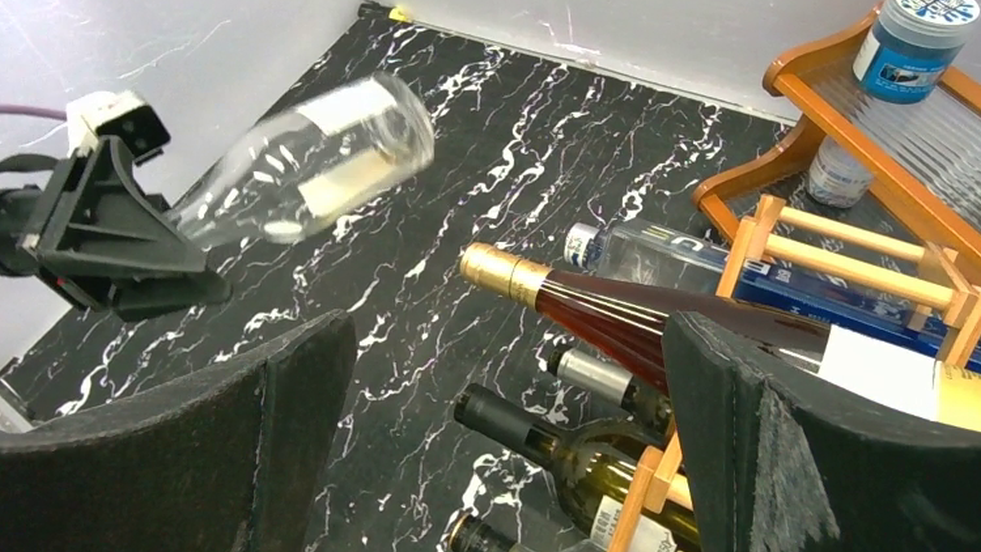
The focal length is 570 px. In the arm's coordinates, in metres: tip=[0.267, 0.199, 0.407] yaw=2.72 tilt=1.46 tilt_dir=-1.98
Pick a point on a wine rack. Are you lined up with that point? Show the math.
Wine rack: pixel (937, 289)
Where the gripper would land if lowered straight down: (593, 488)
Offset right in the picture: about 0.193 m
Offset up in the picture: about 0.078 m
Picture right, in the arm's axes = (cos(yaw), sin(yaw)) = (cos(2.72), sin(2.72)) = (-0.912, 0.409)
Picture up, in the arm's axes = (-sin(yaw), cos(yaw)) = (-0.409, -0.912)
Move = offset right * picture right + offset up * picture up = 0.193 * (-0.912, 0.409) + 0.078 * (-0.409, -0.912) = (-0.208, 0.008) m
Target = tip + move = (0.267, 0.199) + (-0.208, 0.008) = (0.059, 0.207) m
Length of the move = sqrt((-0.208)^2 + 0.008^2) = 0.208 m
Lined up (within 0.02 m)? 0.208 >= 0.02, so no
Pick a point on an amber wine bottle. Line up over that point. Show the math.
Amber wine bottle: pixel (475, 536)
Where the gripper would land if lowered straight down: (593, 488)
Offset right in the picture: about -0.095 m
Offset up in the picture: about -0.011 m
Picture right, in the arm's axes = (cos(yaw), sin(yaw)) = (cos(2.72), sin(2.72)) = (-0.912, 0.409)
Picture up, in the arm's axes = (-sin(yaw), cos(yaw)) = (-0.409, -0.912)
Move = offset right * picture right + offset up * picture up = -0.095 * (-0.912, 0.409) + (-0.011) * (-0.409, -0.912) = (0.091, -0.029) m
Target = tip + move = (0.267, 0.199) + (0.091, -0.029) = (0.358, 0.170) m
Length of the move = sqrt(0.091^2 + (-0.029)^2) = 0.096 m
Already lined up (within 0.02 m)? 0.096 >= 0.02, so no
